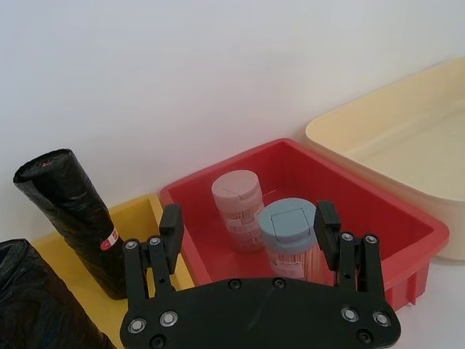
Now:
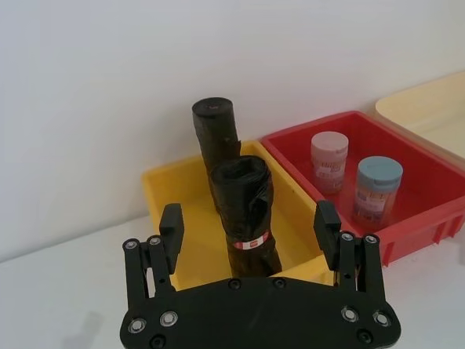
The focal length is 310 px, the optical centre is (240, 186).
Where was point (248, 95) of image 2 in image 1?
[123, 139]
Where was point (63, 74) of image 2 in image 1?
out of view
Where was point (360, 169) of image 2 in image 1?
[260, 222]
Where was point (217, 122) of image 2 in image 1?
[42, 183]
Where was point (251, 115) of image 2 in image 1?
[136, 163]
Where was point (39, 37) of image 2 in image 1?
out of view
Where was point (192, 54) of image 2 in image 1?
[20, 97]
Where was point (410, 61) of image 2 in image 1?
[343, 72]
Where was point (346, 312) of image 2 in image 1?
on the gripper
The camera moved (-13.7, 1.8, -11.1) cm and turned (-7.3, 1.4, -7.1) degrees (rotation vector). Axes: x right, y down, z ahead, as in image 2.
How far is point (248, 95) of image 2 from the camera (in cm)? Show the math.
Match in image 1: (123, 139)
Lens distortion: small
With the camera's turn undone = (123, 139) rotated by (7.3, -1.4, 7.1) degrees = (120, 82)
Disparity in x = 120 − 248 = -128 px
Pixels from centre = 120 − 240 = -120 px
Depth = (focal length × move right − pixels from centre × move ahead) / disparity = (310 × (-13.7) − (-120) × (-11.1)) / (-128) = (-4247 − 1332) / (-128) = -5579 / (-128) = 43.6 cm
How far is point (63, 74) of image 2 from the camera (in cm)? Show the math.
Match in image 1: out of view, so can't triangulate
Estimated depth ≈ 32.1 cm
